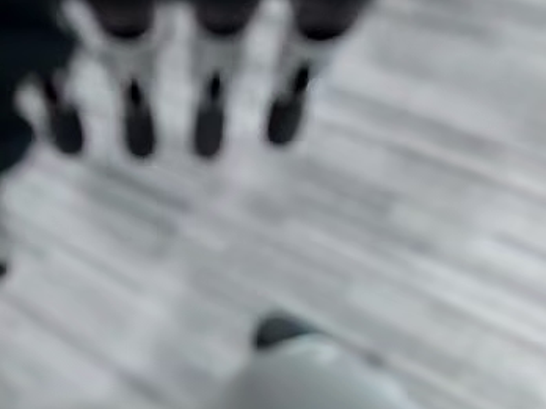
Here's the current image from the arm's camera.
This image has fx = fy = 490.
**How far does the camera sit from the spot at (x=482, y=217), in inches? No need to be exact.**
25 in.

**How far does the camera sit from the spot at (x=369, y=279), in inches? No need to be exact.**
24 in.

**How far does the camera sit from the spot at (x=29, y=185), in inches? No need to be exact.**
28 in.

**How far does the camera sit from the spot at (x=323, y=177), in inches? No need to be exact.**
26 in.

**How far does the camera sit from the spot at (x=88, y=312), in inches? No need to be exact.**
25 in.

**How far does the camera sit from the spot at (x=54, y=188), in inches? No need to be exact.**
28 in.

